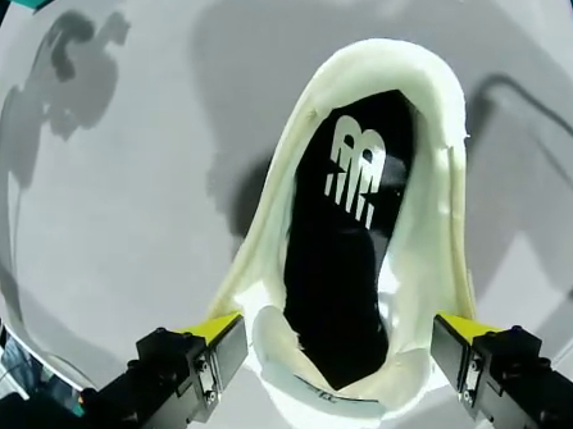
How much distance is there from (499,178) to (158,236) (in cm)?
28.7

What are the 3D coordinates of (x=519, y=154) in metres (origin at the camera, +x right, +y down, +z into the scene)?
(0.191, -0.054, 0.161)

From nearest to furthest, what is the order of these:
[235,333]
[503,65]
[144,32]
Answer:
[235,333] < [503,65] < [144,32]

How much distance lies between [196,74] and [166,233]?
0.128m

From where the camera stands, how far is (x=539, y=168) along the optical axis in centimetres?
16.0

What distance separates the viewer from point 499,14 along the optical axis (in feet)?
0.443

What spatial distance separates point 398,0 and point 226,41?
137 mm

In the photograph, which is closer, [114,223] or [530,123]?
[530,123]

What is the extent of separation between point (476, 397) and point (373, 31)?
222mm

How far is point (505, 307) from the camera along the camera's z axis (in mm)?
190

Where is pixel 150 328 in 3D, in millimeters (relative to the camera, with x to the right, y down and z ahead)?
(-145, 113, 238)

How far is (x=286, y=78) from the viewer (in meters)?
0.177

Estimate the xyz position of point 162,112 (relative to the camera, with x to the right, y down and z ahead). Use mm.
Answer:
(-103, -81, 192)

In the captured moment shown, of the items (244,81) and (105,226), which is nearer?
(244,81)

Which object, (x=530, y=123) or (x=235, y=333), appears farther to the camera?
(x=530, y=123)

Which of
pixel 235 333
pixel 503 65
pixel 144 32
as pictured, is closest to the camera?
pixel 235 333

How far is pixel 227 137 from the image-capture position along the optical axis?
19.0cm

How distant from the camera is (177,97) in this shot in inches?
7.42

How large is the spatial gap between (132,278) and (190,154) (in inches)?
5.22

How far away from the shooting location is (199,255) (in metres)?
0.212

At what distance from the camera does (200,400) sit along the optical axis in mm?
70

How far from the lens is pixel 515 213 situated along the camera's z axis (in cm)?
17.2

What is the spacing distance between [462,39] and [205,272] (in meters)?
0.283
